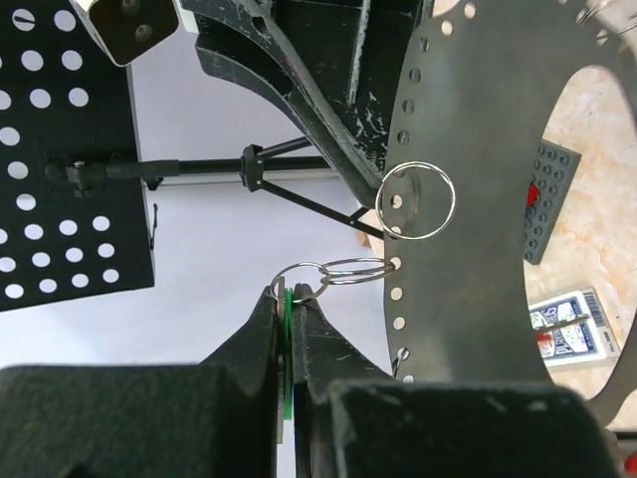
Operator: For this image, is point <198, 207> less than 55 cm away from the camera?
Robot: no
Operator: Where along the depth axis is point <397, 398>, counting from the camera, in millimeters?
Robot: 33
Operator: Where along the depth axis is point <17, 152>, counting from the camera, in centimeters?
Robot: 50.7
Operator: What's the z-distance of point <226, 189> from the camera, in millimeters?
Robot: 995
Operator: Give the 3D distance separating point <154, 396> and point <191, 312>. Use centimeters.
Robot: 82.5
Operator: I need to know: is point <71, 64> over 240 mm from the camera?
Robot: yes
